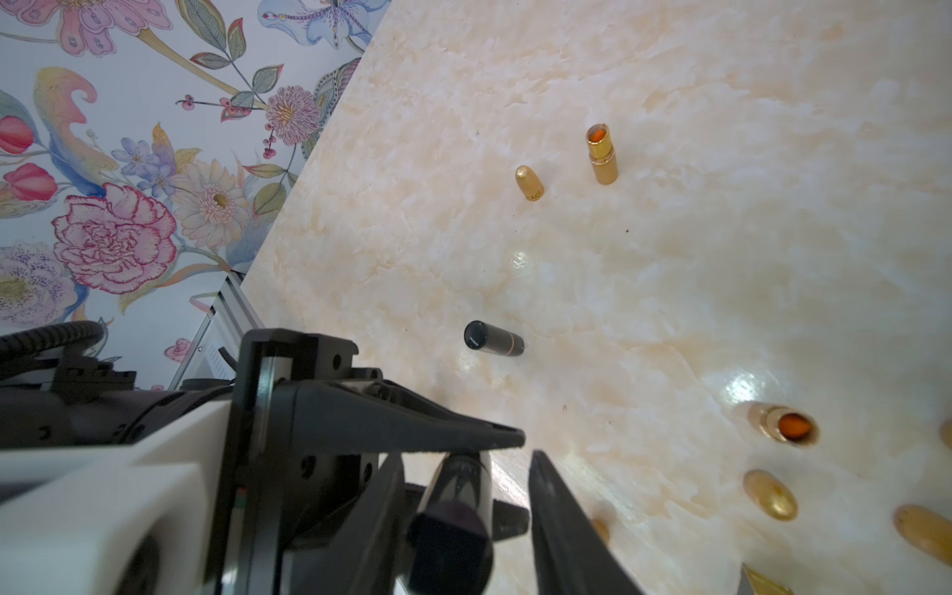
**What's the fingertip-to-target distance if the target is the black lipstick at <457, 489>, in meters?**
0.005 m

